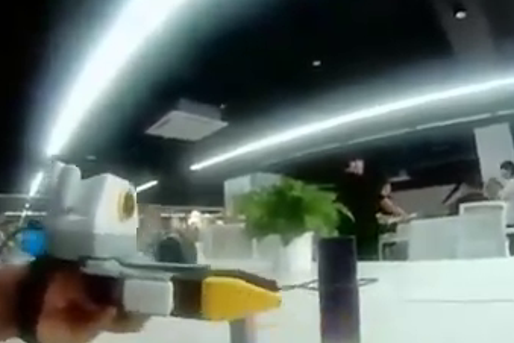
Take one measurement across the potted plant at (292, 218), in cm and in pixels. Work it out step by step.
Physical size ≈ 29.8 cm
Edges: (257, 246), (329, 191)
Apparent size = √((329 - 257)² + (246 - 191)²) = 91 px
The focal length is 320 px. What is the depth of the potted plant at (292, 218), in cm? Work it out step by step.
Distance = focal length × physical size / apparent size = 320 × 29.8 / 91 = 104.8 cm
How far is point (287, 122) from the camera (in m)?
4.472
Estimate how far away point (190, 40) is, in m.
2.560
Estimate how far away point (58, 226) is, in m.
0.191
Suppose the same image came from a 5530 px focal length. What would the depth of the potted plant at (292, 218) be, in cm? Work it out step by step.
Distance = focal length × physical size / apparent size = 5530 × 29.8 / 91 = 1810.9 cm
